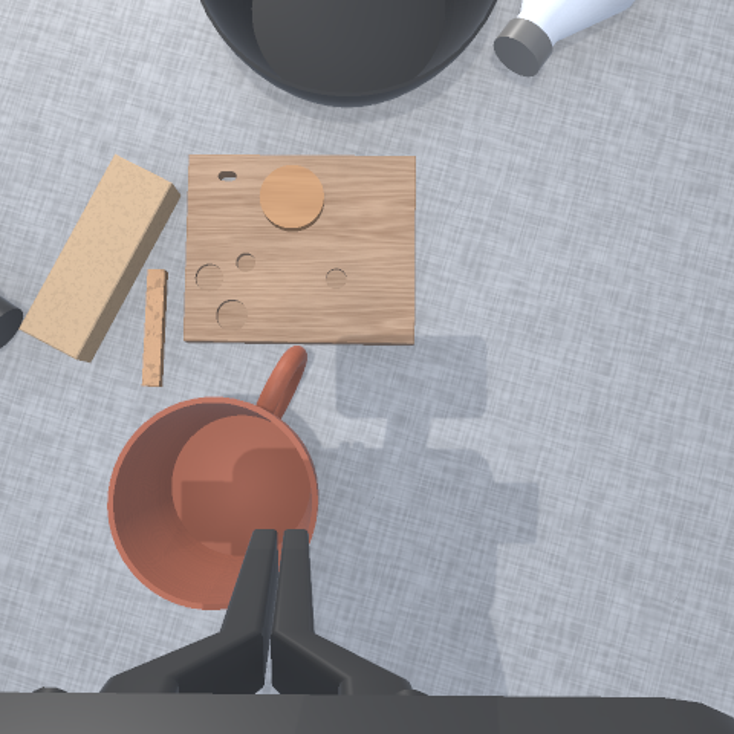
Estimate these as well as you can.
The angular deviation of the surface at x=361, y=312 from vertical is 90°.
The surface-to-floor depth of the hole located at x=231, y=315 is 5 millimetres.
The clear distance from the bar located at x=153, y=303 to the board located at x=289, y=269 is 13 millimetres.
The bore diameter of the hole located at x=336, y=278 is 12 millimetres.
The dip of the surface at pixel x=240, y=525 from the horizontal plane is 0°.
